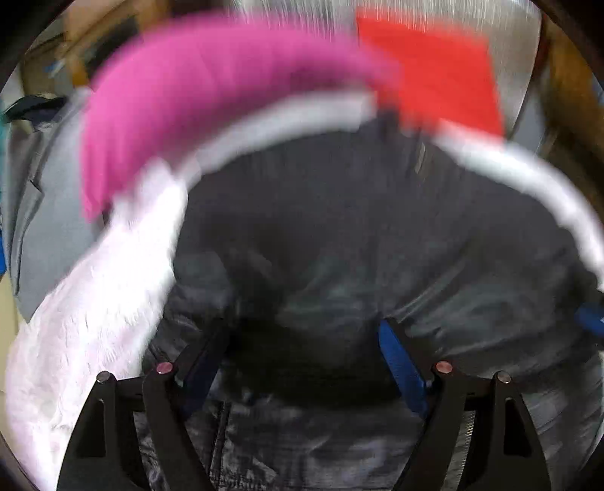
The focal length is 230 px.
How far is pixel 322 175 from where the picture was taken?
21.3cm

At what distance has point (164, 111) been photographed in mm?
191

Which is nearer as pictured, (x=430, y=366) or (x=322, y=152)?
(x=430, y=366)

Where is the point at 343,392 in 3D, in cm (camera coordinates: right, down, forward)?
(2.4, 7.7, 11.7)

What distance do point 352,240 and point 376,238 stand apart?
0.064ft

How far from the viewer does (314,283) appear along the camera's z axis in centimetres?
16.0

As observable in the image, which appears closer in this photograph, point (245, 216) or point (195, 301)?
point (195, 301)

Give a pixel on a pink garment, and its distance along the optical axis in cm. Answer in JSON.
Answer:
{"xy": [189, 94], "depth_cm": 19.4}

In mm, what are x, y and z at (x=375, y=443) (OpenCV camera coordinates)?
(42, 106, 97)

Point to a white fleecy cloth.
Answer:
[94,321]

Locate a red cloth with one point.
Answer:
[446,76]

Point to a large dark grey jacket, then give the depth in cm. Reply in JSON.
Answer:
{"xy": [340, 227], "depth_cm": 18.5}

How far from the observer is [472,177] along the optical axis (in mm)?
216

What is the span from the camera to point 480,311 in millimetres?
136

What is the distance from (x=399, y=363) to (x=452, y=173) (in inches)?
9.54

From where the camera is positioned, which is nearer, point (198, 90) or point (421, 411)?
point (421, 411)

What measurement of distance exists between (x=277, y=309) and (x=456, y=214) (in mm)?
190

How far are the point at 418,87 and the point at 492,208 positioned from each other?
0.429 metres

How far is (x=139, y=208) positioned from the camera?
249 millimetres

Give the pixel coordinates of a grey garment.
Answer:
(45, 208)

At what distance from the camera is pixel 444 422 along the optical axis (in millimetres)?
46

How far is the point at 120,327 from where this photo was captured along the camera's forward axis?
0.151m
